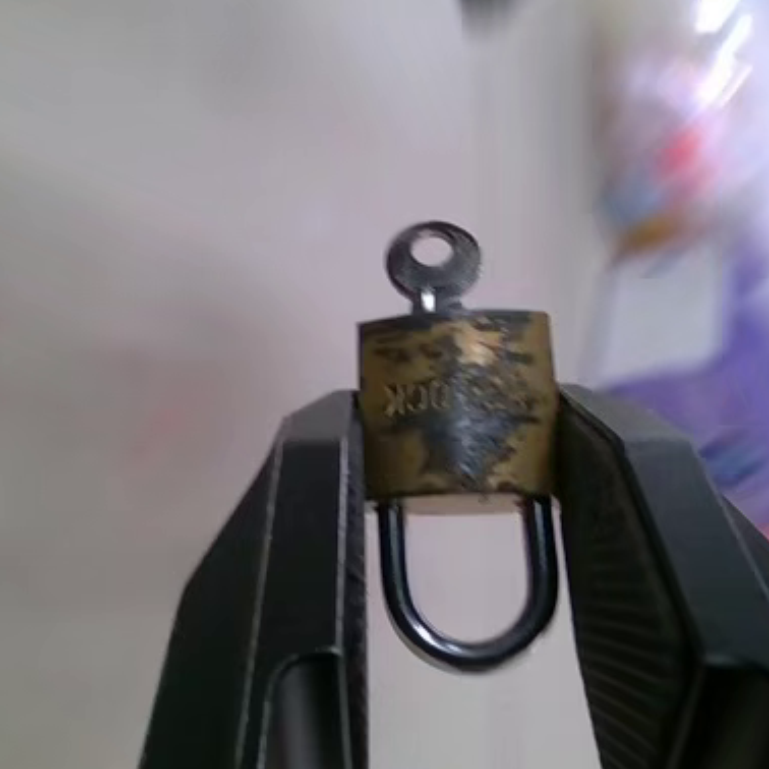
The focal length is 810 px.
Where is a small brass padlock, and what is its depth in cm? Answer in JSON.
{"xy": [456, 381], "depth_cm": 8.9}
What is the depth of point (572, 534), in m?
0.083
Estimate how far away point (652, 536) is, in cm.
6.5
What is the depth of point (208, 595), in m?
0.065
